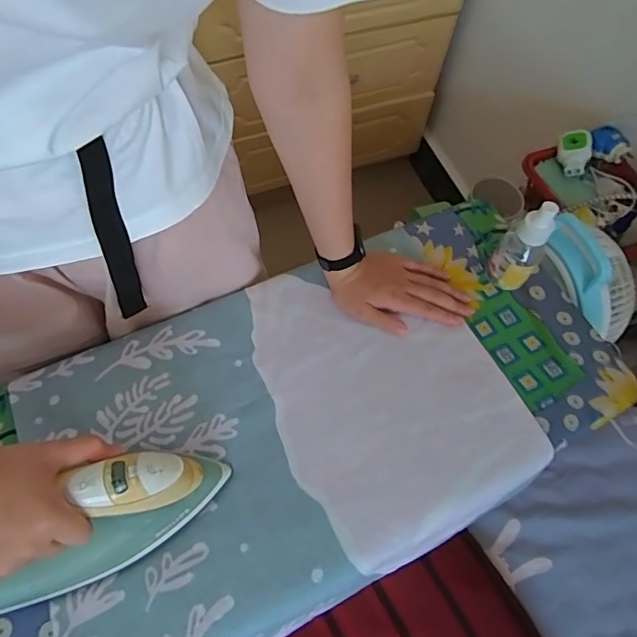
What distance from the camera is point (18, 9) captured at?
0.208 metres

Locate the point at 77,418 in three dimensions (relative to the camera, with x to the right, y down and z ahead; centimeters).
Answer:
(-23.6, 9.8, 46.9)

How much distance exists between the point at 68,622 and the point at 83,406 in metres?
0.184

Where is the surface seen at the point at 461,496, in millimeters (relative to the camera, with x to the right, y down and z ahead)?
(131, 163, 438)

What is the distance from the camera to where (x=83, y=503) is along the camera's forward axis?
0.334 m

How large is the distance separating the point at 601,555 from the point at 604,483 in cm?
9.2

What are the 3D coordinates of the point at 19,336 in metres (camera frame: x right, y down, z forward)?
(-0.292, 0.017, 0.467)

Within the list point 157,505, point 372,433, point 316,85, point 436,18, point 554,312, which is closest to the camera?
point 316,85

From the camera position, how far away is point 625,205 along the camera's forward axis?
31.43 inches

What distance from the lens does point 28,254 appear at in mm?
373

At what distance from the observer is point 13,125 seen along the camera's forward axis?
0.931ft

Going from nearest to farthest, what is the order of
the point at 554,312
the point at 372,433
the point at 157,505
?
the point at 157,505
the point at 372,433
the point at 554,312

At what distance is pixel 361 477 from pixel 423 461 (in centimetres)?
6.1

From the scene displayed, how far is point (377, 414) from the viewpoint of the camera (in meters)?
0.483

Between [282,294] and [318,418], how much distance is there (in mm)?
149

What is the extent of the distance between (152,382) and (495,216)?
45.0 cm

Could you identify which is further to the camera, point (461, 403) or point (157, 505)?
point (461, 403)

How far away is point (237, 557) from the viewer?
417 mm

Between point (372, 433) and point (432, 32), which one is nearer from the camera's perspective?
point (372, 433)

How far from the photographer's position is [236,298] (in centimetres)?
54.6

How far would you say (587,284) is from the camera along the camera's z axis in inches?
22.36

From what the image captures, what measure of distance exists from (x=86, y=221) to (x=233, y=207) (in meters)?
0.148
